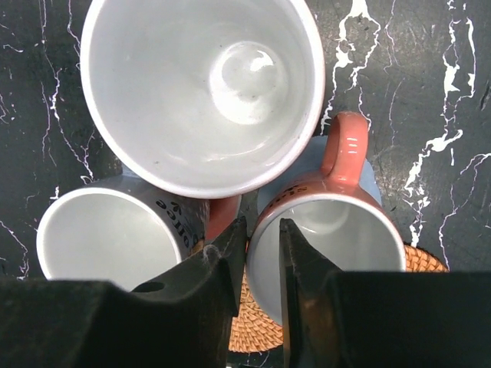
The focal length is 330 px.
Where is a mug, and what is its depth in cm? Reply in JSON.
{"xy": [204, 76], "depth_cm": 18.3}
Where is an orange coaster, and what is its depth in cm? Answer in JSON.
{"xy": [256, 333], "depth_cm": 25.7}
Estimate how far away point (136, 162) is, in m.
0.118
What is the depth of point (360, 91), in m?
0.204
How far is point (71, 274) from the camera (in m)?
0.158
